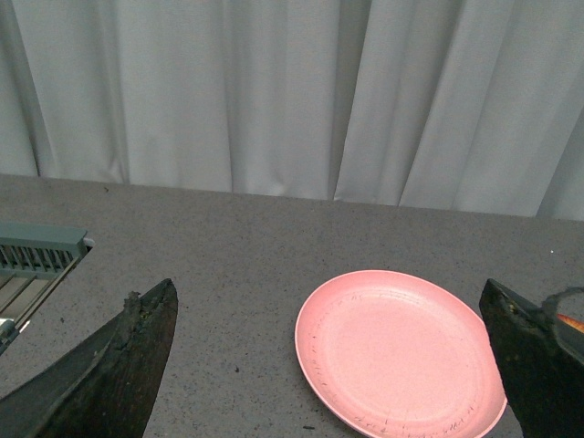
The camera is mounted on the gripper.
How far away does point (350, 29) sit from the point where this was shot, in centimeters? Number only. 55.9
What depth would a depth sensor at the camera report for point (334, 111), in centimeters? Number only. 62.6
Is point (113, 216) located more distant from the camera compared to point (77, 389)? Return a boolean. True
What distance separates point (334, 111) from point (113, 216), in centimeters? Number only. 42.5
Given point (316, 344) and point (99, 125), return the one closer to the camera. point (316, 344)
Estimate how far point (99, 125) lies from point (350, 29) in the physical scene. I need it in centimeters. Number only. 48.1
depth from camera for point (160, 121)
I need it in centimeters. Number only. 65.6
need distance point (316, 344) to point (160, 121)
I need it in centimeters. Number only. 48.3
